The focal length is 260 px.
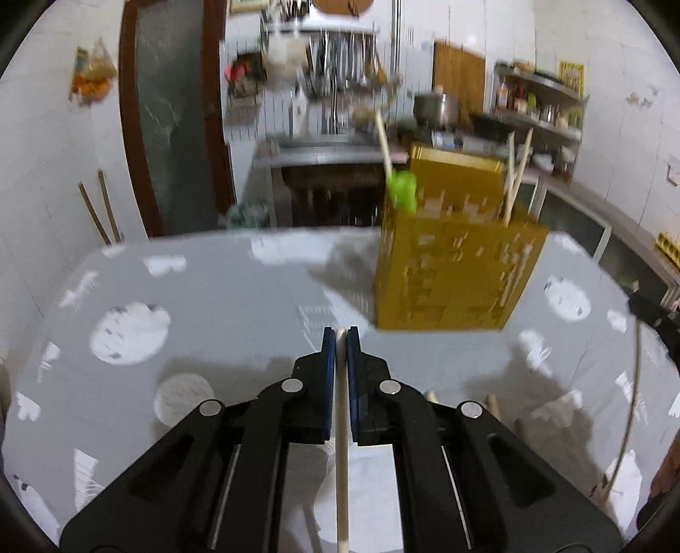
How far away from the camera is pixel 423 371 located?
0.216 m

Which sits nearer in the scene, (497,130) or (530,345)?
(530,345)

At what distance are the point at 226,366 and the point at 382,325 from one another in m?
0.154

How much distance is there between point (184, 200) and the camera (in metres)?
1.338

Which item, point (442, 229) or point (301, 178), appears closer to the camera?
point (442, 229)

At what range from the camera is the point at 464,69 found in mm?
1171

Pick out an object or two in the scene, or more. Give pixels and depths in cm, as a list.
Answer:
- yellow holder [455, 272]: 21.1 cm
- counter [238, 298]: 28.1 cm

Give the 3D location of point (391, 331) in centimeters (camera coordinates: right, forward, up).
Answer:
(5.1, 25.4, -6.0)

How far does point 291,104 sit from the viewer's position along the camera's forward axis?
1153 millimetres

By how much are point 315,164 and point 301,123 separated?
1.541ft

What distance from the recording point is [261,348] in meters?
0.231

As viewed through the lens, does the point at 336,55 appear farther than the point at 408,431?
Yes

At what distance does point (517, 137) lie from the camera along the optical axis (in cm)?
147.3

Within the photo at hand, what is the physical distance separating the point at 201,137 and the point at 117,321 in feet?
4.265

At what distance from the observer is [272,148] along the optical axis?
3.138ft

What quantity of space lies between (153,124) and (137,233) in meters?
0.699

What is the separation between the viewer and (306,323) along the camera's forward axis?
25.8 cm

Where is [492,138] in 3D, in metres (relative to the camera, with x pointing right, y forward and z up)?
(0.837, 1.134, 0.729)
